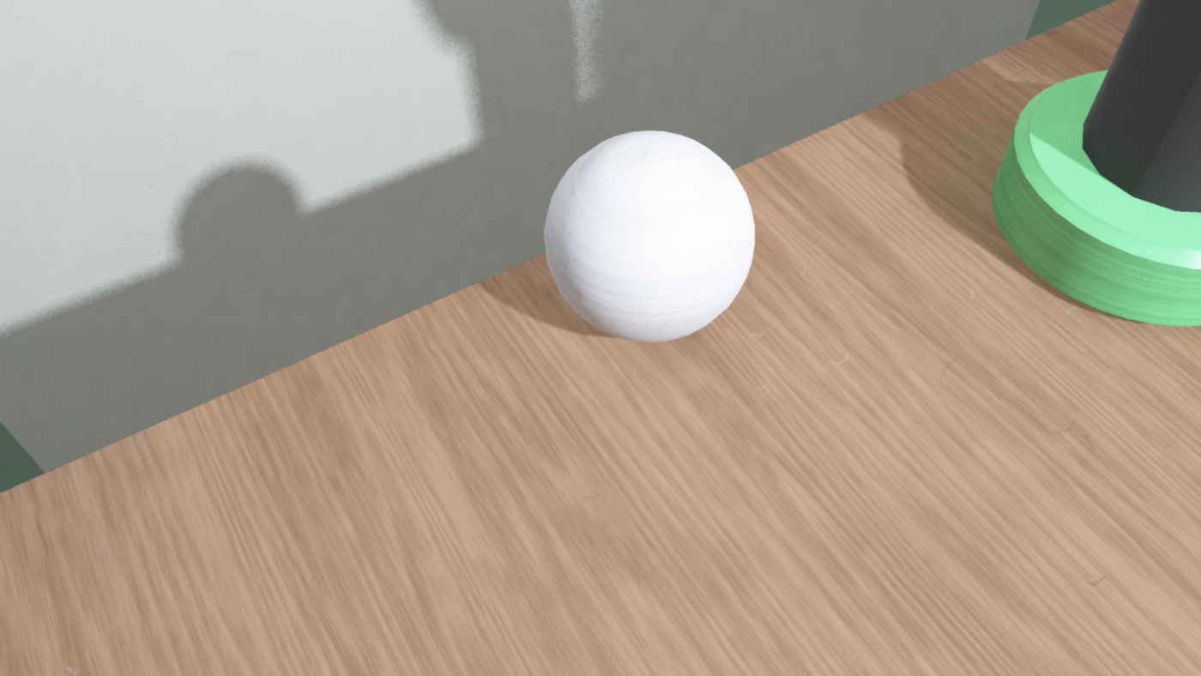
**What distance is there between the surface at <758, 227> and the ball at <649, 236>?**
Around 9.4 cm.

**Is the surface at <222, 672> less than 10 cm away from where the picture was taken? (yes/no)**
No.

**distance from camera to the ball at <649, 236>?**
Around 28.3 cm.

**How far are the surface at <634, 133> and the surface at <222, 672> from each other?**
Around 19.3 cm.

